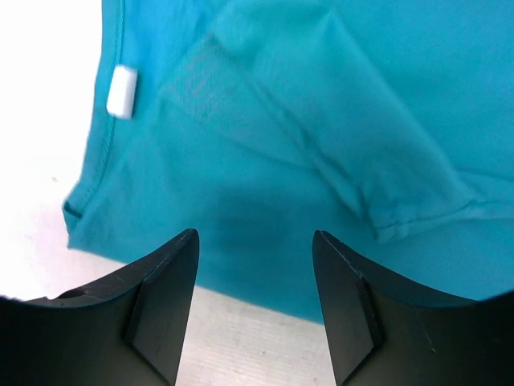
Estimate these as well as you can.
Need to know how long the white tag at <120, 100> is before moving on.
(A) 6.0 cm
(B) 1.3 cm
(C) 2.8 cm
C
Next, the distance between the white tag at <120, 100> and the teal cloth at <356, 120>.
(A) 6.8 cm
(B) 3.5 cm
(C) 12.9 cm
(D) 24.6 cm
C
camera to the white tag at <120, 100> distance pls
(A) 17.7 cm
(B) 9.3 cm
A
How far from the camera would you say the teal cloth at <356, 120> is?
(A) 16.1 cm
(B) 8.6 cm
A
